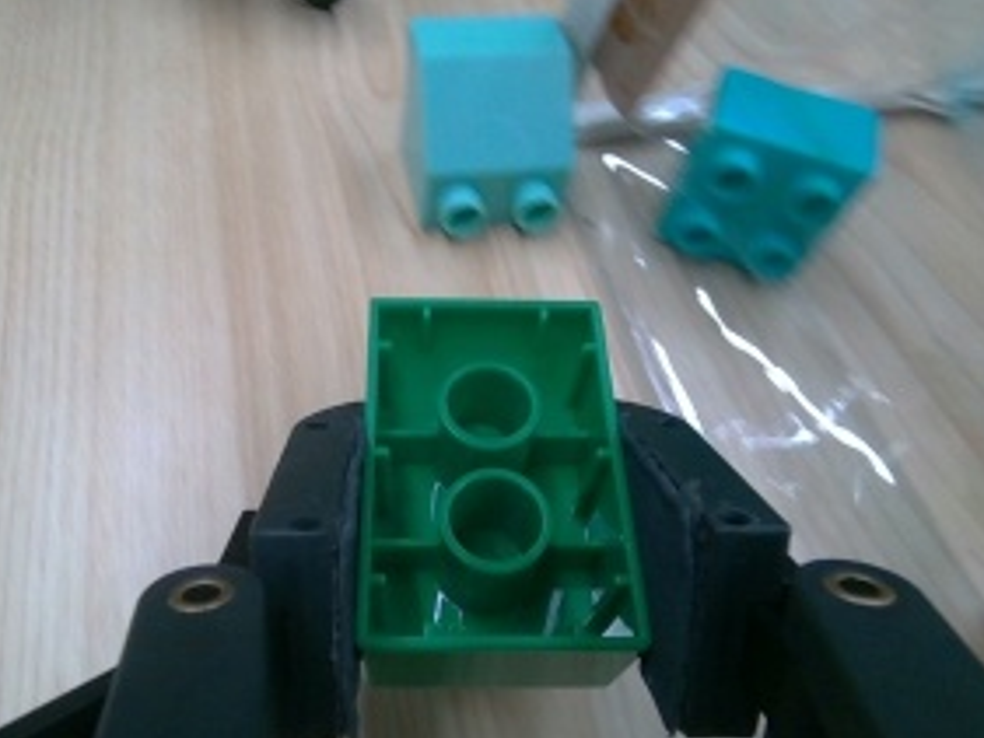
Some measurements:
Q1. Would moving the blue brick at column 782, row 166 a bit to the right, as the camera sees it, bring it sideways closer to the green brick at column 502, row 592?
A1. no

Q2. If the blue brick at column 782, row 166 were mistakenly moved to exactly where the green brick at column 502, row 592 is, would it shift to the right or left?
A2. left

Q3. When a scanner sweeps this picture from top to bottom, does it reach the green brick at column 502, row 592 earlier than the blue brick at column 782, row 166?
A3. no

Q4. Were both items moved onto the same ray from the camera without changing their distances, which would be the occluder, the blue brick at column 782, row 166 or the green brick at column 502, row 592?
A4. the green brick

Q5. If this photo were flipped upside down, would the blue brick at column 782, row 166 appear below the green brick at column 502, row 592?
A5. yes

